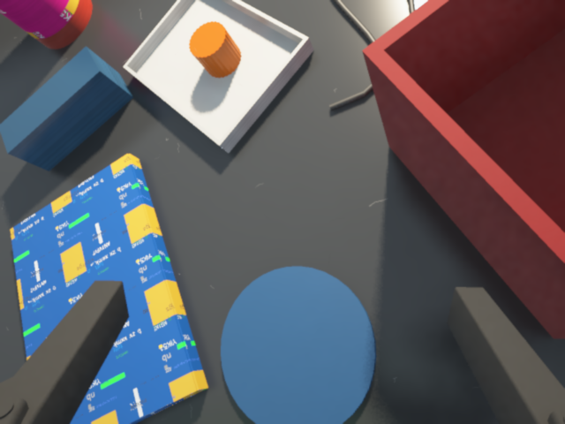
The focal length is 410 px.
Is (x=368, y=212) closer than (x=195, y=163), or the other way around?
(x=368, y=212)

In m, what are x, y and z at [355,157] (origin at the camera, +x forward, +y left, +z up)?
(0.246, -0.044, 0.033)

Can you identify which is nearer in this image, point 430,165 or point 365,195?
point 430,165

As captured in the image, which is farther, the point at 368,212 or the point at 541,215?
the point at 368,212

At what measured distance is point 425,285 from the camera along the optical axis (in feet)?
0.697

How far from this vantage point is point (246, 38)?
0.982 ft

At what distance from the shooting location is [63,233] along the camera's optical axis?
11.74 inches

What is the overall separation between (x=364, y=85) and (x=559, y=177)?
11.9 cm

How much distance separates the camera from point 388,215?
23.0 centimetres

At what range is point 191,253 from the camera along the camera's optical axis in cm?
26.8

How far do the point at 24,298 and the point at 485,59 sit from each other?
329 millimetres

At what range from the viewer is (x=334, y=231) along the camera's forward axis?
0.781 ft

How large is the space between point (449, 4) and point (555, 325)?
0.135 m

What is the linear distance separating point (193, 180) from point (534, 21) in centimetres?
21.4

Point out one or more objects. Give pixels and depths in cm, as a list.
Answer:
- book [110, 248]: 27.9 cm
- coaster [297, 349]: 22.2 cm
- tray [232, 92]: 29.0 cm
- cap [214, 49]: 27.4 cm
- block [64, 110]: 30.5 cm

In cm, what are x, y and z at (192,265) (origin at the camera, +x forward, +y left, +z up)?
(26.5, 5.8, -3.4)

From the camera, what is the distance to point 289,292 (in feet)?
0.765

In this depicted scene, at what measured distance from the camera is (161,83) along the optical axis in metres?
0.317
